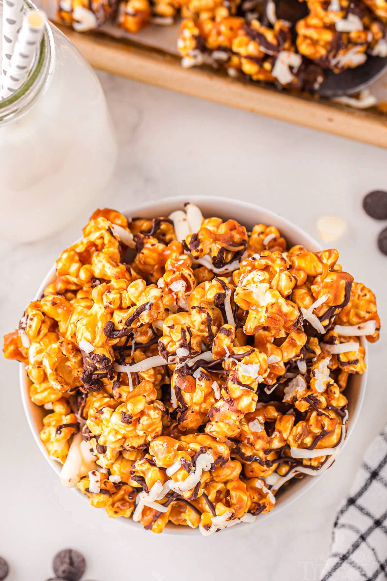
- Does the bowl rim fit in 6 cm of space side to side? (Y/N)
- N.
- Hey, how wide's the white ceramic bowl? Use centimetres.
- About 13.1 cm.
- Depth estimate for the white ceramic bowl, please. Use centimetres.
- About 34.8 cm.
